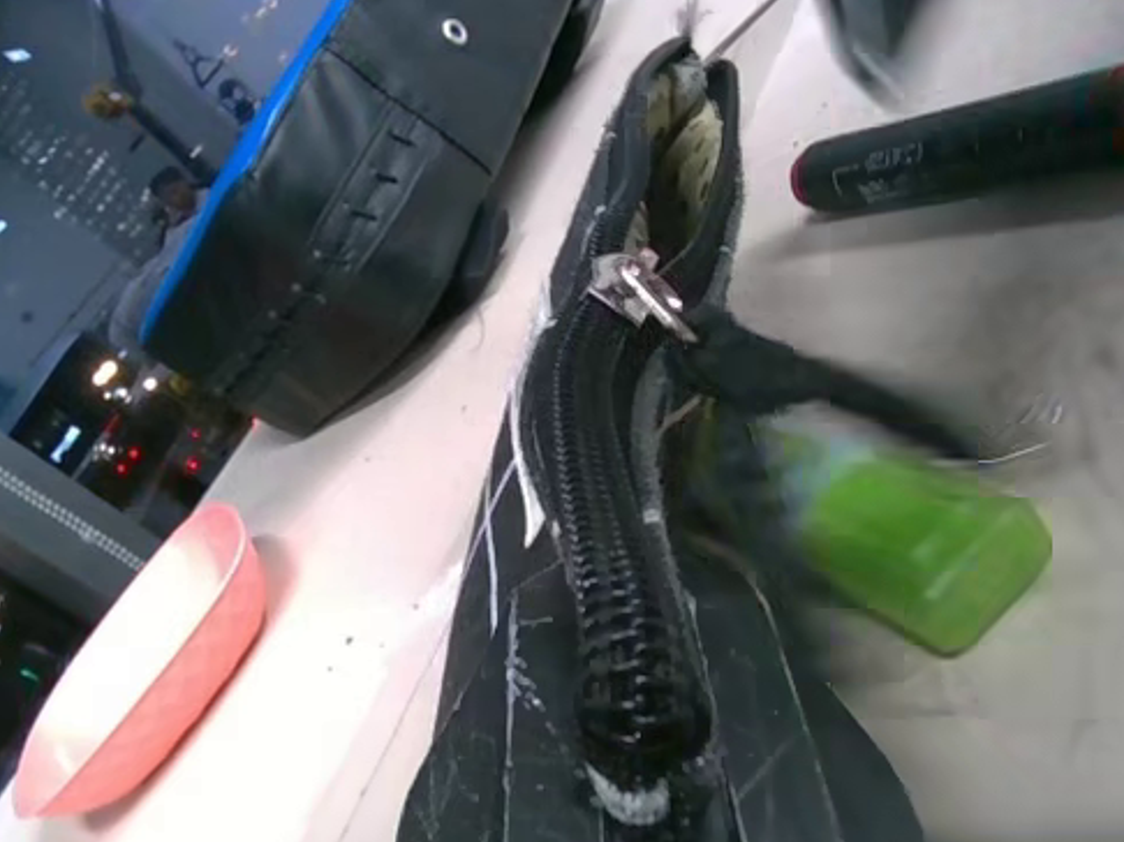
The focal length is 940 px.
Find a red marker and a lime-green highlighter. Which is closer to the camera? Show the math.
Red marker: at (995, 135), depth ≈ 18.9 cm
Lime-green highlighter: at (917, 528), depth ≈ 13.9 cm
Compare the depths: 13.9 < 18.9
Answer: lime-green highlighter
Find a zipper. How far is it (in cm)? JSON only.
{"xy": [611, 477], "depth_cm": 7.8}
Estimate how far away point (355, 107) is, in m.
0.404
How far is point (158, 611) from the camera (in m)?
0.447
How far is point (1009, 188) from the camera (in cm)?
19.3
